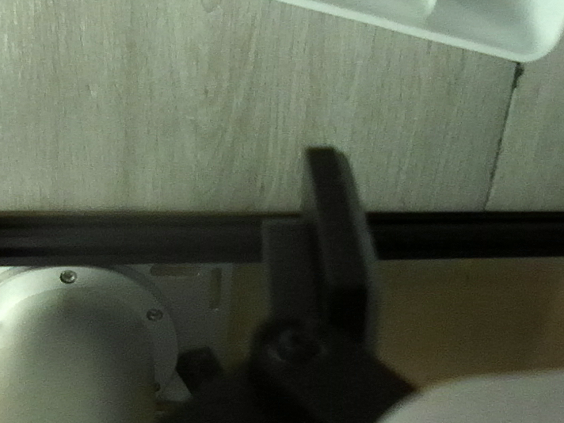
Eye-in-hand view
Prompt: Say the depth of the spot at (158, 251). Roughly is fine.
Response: Roughly 0.48 metres

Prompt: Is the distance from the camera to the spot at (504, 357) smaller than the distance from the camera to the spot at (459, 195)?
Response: No

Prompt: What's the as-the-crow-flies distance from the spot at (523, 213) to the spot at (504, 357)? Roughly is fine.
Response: Roughly 0.11 metres

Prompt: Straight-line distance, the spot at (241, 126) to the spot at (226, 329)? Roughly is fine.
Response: Roughly 0.14 metres

